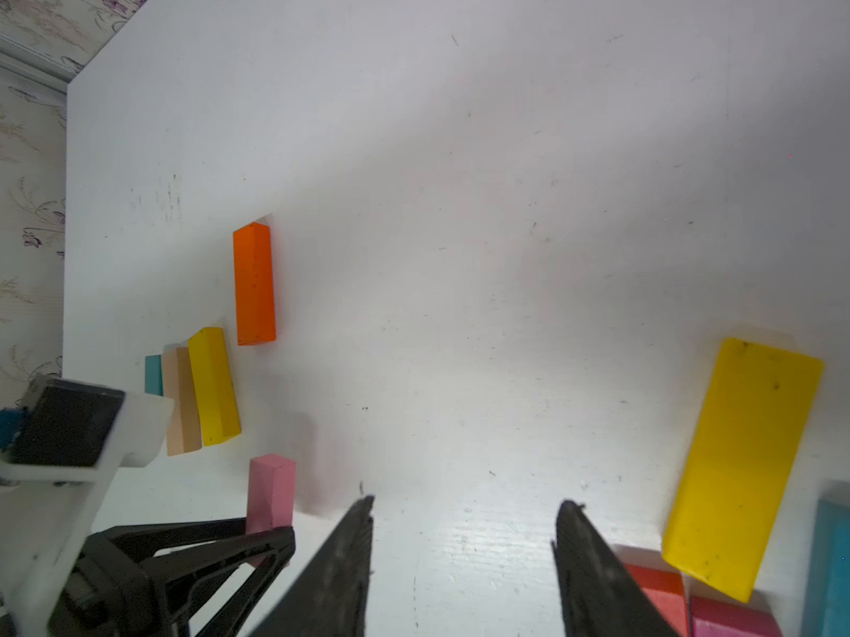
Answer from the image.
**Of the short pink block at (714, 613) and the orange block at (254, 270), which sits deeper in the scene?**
The orange block

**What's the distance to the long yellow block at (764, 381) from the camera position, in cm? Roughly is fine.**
14 cm

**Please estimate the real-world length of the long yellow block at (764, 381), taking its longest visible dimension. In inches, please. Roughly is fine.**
4 in

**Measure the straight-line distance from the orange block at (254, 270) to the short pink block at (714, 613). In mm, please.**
325 mm

